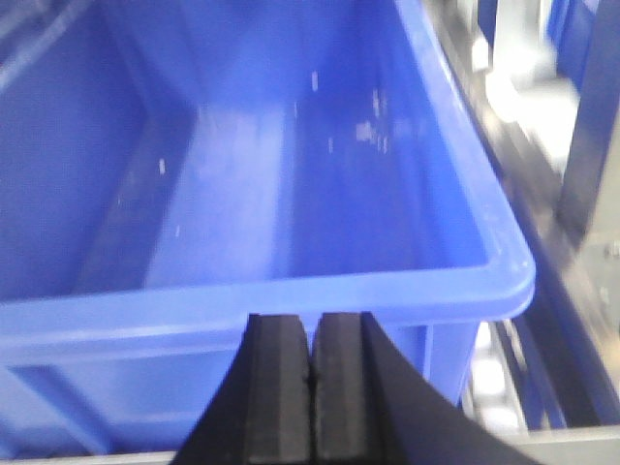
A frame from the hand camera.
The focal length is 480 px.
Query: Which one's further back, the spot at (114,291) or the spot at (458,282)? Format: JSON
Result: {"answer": "spot at (114,291)"}
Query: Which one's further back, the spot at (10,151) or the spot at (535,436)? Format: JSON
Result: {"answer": "spot at (10,151)"}
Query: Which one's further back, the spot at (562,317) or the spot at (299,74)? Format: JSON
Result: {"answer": "spot at (299,74)"}
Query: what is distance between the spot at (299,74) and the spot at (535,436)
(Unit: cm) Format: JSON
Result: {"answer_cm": 47.4}
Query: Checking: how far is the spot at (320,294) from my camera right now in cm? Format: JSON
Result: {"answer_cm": 19.4}
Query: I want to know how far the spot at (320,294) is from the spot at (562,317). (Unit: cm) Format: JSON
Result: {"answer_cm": 24.7}
